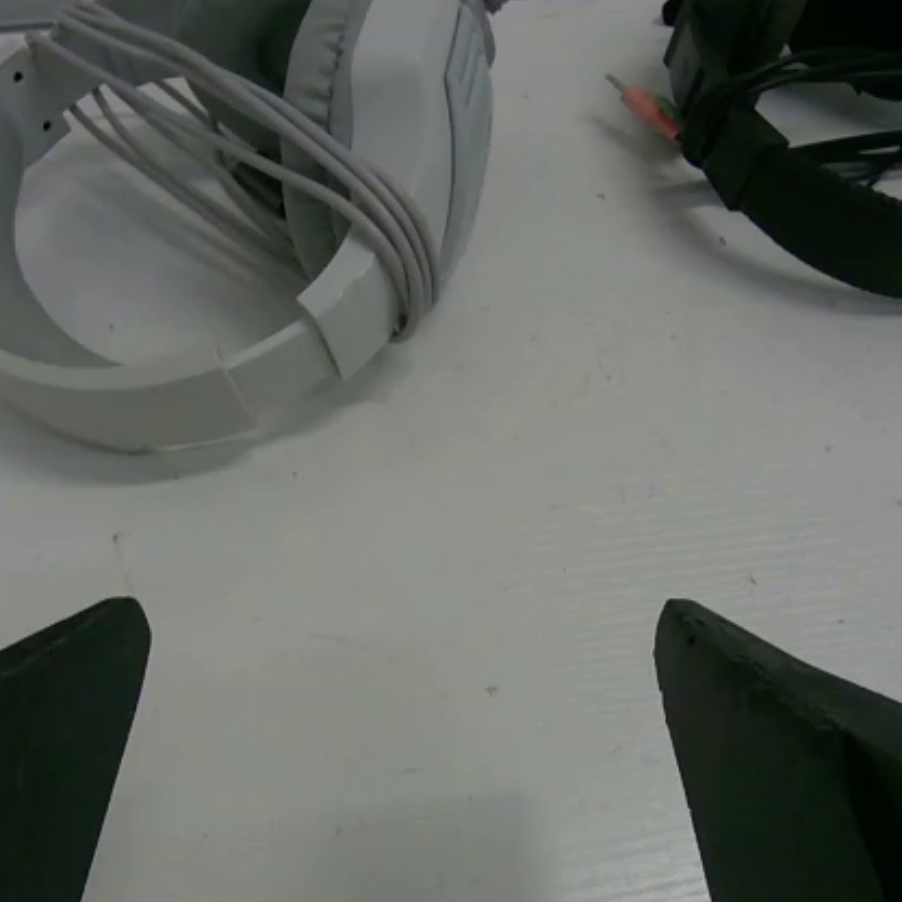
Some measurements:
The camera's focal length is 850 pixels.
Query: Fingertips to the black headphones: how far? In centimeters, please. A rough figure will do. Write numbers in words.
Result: Thirty-six centimetres
